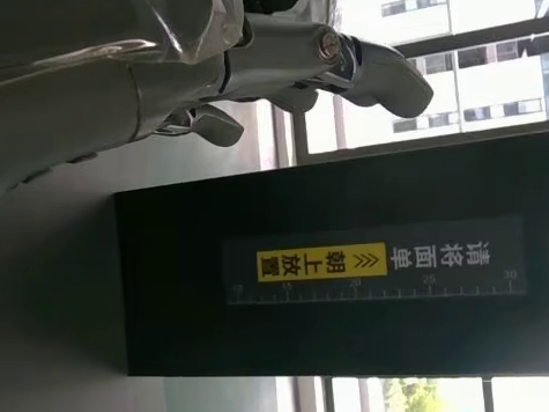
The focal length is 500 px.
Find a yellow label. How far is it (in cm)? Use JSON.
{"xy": [341, 260], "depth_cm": 32.5}
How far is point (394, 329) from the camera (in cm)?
31.4
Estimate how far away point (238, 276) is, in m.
0.349
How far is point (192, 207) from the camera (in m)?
0.360
